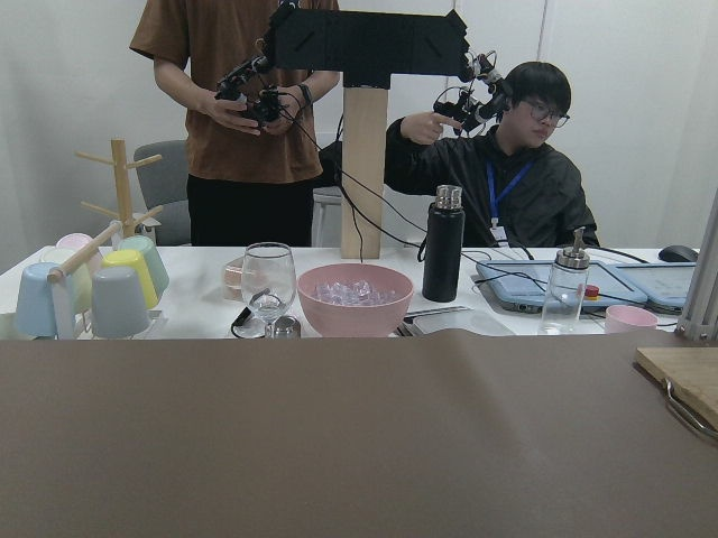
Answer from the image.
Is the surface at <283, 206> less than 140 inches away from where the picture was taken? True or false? True
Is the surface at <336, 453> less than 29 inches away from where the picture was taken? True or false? True
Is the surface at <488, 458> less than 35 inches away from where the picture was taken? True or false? True
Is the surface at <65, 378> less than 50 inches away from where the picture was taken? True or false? True
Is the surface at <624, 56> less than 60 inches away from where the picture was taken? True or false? False
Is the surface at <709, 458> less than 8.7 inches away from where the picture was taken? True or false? False
